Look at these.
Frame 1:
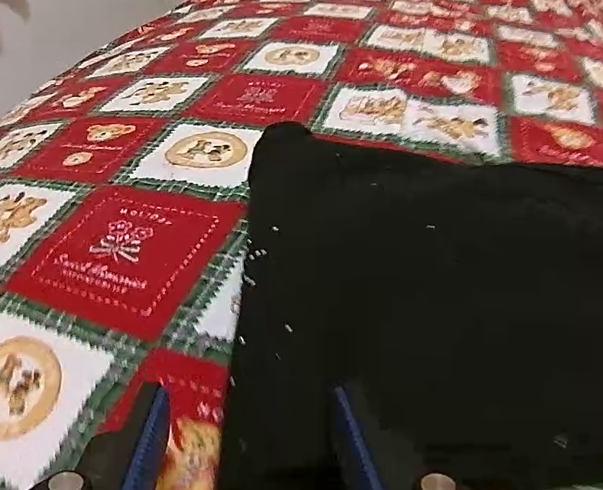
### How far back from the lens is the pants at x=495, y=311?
17.1 centimeters

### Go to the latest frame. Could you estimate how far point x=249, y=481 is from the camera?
13.8 centimeters

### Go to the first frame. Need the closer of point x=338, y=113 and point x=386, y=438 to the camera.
point x=386, y=438

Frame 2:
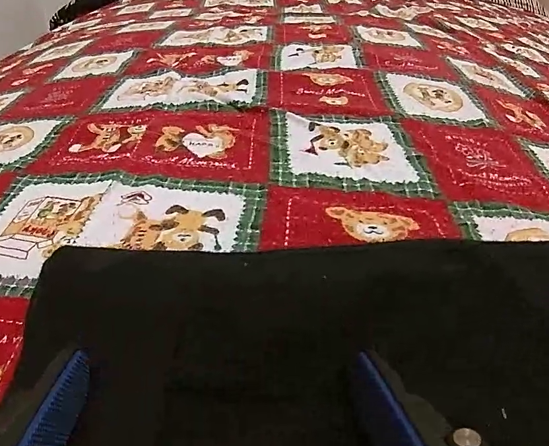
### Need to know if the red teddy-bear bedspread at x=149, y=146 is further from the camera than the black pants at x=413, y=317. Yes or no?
yes

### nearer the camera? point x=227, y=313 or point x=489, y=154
point x=227, y=313

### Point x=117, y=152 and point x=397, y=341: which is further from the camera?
point x=117, y=152

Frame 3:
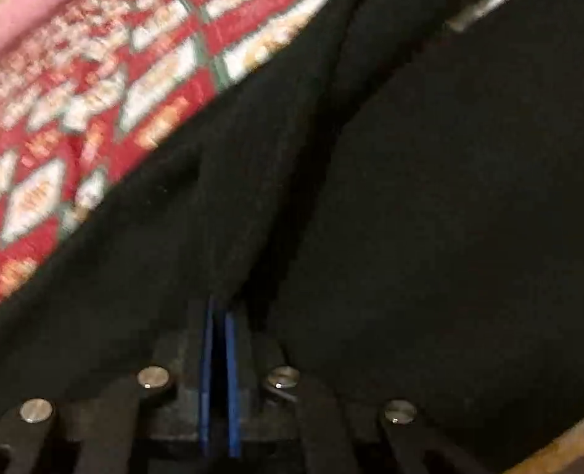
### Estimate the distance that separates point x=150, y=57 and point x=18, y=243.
21.9 centimeters

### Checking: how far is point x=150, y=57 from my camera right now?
32.5 centimeters

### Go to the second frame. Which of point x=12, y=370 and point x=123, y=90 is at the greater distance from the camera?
point x=123, y=90

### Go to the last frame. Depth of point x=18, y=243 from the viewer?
26.1 centimeters

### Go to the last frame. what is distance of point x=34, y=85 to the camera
50.5 centimeters

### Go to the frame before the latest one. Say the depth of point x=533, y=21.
87.8 centimeters

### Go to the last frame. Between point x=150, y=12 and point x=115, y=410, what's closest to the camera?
point x=115, y=410

